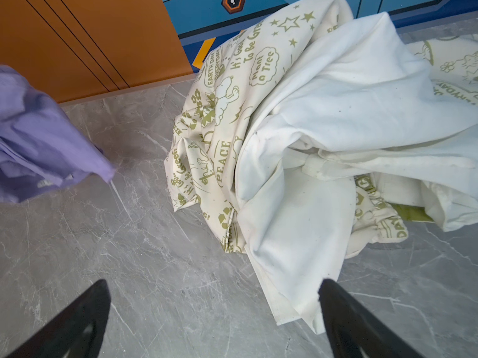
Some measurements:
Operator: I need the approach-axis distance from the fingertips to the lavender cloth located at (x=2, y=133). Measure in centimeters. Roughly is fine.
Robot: 21 cm.
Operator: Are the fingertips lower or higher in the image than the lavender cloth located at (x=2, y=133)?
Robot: Lower.
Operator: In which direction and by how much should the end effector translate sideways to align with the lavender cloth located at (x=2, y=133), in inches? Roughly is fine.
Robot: Left 11 in.
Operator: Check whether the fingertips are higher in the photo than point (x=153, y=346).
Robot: Yes.
